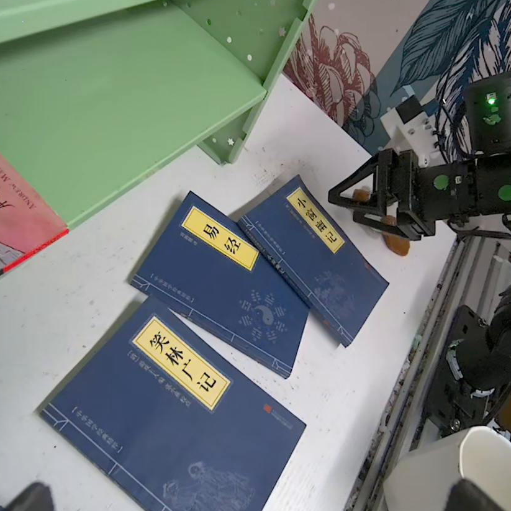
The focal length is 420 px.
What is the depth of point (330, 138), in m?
0.71
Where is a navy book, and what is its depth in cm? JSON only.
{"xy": [161, 413], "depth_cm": 35.6}
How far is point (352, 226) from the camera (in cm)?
61.3
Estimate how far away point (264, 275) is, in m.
0.48
